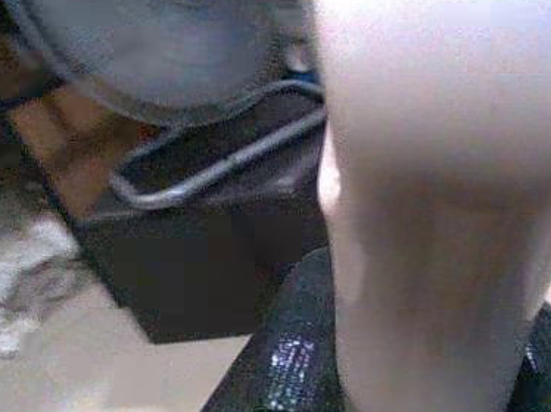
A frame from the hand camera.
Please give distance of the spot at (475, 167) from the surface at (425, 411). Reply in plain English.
Straight line: 2.5 centimeters.
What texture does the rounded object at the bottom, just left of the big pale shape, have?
It has a fine, grid-like texture with small shiny spots.
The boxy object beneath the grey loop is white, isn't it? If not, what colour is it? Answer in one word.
Black
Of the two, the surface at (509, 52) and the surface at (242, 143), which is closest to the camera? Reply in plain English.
Closer: the surface at (509, 52)
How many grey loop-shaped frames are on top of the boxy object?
There is one grey loop-shaped frame on top of it.
